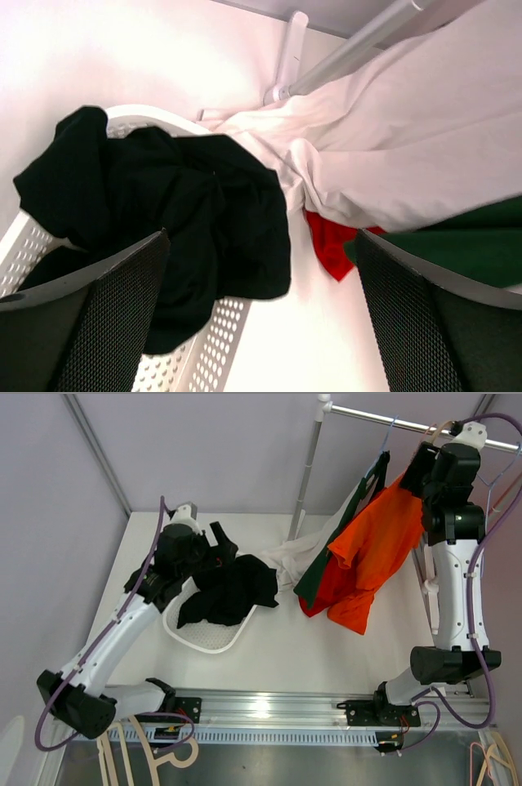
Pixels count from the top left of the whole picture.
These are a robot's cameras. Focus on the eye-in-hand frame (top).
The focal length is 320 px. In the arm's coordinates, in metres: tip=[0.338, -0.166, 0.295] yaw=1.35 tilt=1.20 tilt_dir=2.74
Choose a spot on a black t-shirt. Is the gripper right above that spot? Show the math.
Black t-shirt: at (163, 204)
Going straight down, the gripper lands at: (178, 266)
Offset right in the picture: about -0.022 m
Offset up in the picture: about 0.059 m
Picture right, in the arm's axes = (cos(yaw), sin(yaw)) = (cos(1.35), sin(1.35)) = (0.219, 0.976)
Picture up, in the arm's axes = (-sin(yaw), cos(yaw)) = (-0.976, 0.219)
Move = offset right * picture right + offset up * picture up = -0.022 * (0.219, 0.976) + 0.059 * (-0.976, 0.219) = (-0.062, -0.009) m
Goal = tip + move = (0.338, -0.166) + (-0.062, -0.009) = (0.276, -0.175) m
Distance to move = sqrt((-0.062)^2 + (-0.009)^2) = 0.063 m
Lined up (within 0.02 m)? 0.063 >= 0.02, so no
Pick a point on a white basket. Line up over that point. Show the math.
White basket: at (204, 351)
Going straight down, the gripper lands at: (178, 266)
Offset right in the picture: about 0.048 m
Offset up in the picture: about -0.096 m
Picture right, in the arm's axes = (cos(yaw), sin(yaw)) = (cos(1.35), sin(1.35)) = (0.219, 0.976)
Picture up, in the arm's axes = (-sin(yaw), cos(yaw)) = (-0.976, 0.219)
Move = offset right * picture right + offset up * picture up = 0.048 * (0.219, 0.976) + (-0.096) * (-0.976, 0.219) = (0.104, 0.026) m
Goal = tip + move = (0.338, -0.166) + (0.104, 0.026) = (0.442, -0.140) m
Distance to move = sqrt(0.104^2 + 0.026^2) = 0.107 m
Lined up already (within 0.02 m)? 0.107 >= 0.02, so no
